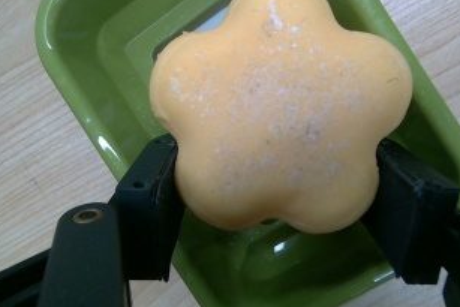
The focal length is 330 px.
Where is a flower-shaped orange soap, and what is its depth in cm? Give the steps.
Position in the image: (282, 87)
Edges: (198, 216), (341, 29)
Apparent size = √((341 − 198)² + (216 − 29)²) = 235 px
Real size ≈ 5.5 cm
Distance from the camera = focal length × real size ÷ apparent size = 330 × 5.5 ÷ 235 = 7.7 cm
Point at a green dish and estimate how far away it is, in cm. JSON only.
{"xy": [268, 274], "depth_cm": 12.3}
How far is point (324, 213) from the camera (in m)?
0.076
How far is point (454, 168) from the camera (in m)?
0.095
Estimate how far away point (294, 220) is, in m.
0.079
